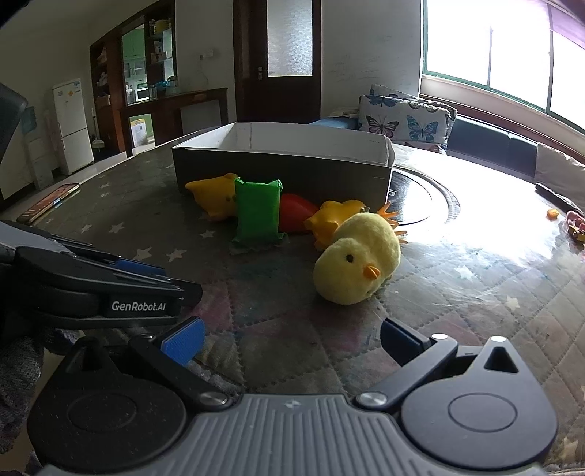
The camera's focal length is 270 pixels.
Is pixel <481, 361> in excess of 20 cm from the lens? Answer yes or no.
no
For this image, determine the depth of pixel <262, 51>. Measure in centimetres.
roughly 212.5 cm
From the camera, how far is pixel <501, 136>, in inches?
roughly 52.4 in
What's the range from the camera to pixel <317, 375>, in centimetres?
roughly 15.5 cm
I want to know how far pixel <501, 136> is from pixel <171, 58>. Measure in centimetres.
roughly 347.7 cm
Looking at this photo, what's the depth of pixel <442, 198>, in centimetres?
roughly 37.1 cm
